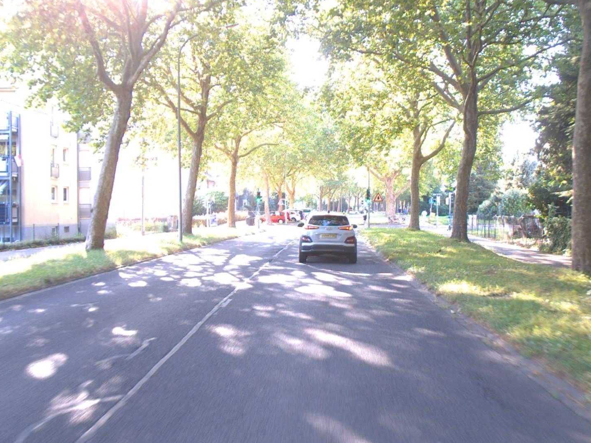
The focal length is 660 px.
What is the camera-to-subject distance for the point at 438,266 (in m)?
16.5

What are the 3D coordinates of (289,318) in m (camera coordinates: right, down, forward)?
(-0.08, 1.34, 9.64)

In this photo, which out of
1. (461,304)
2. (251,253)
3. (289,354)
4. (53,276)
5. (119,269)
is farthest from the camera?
(251,253)

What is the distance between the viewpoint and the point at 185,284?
14252 millimetres

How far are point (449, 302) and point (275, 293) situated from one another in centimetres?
334

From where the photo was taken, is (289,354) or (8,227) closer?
(289,354)

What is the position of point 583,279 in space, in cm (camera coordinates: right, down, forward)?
(577, 112, 1302)

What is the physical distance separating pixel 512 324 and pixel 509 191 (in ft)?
229

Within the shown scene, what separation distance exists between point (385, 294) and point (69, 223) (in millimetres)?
41754

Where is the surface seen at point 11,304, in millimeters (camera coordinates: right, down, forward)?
(-4615, 1280, 11077)

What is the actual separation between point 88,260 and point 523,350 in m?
14.8

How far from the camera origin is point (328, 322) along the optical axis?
922 cm

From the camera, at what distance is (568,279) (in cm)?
1320

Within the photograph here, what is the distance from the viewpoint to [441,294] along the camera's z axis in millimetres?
12254

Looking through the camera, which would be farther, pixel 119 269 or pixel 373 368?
pixel 119 269

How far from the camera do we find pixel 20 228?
4320 centimetres

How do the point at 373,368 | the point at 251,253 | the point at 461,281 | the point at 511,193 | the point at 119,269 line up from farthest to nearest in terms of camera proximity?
1. the point at 511,193
2. the point at 251,253
3. the point at 119,269
4. the point at 461,281
5. the point at 373,368

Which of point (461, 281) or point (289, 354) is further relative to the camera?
point (461, 281)

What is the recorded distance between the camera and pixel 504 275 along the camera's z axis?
46.3 feet

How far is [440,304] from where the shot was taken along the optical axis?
11138 millimetres

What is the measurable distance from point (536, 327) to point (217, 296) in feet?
19.9

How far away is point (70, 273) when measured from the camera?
587 inches

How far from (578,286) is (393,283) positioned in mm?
3987
